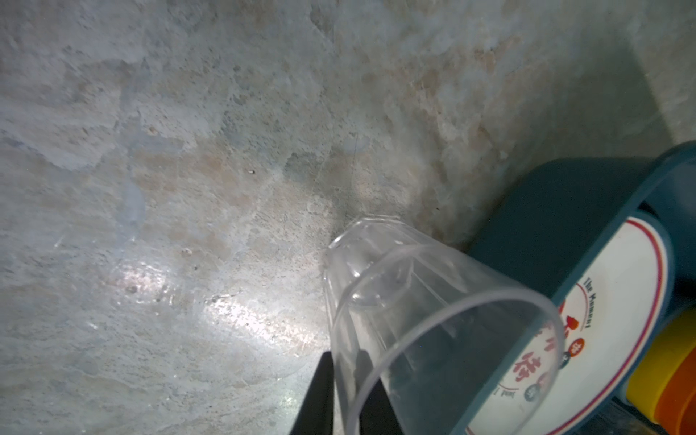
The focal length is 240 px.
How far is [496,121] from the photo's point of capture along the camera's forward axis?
0.519ft

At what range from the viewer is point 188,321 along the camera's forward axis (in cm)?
14.1

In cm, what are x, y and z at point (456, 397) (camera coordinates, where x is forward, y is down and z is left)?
(12.3, 8.2, -5.8)

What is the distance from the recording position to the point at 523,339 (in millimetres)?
112

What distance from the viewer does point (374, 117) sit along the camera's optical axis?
0.445 feet

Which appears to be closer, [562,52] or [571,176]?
[571,176]

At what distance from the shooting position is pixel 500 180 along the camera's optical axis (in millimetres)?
173

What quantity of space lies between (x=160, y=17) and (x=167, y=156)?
0.052 metres

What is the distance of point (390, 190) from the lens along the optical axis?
0.152 meters

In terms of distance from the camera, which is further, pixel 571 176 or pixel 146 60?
pixel 571 176

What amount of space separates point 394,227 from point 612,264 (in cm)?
17.5

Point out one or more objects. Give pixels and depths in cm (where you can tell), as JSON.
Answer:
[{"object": "plastic bin", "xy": [557, 210], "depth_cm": 12.8}, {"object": "clear ribbed tumbler", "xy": [414, 319]}, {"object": "grey stone-look table", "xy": [188, 188], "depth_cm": 12.1}]

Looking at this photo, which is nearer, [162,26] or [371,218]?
[162,26]

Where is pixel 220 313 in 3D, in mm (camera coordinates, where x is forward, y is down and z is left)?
(145, 50, 72)

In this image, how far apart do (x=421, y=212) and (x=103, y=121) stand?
16.8cm

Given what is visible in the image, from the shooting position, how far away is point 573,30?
154 mm

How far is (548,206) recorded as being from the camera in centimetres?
13.5

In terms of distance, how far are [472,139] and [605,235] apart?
0.268 ft
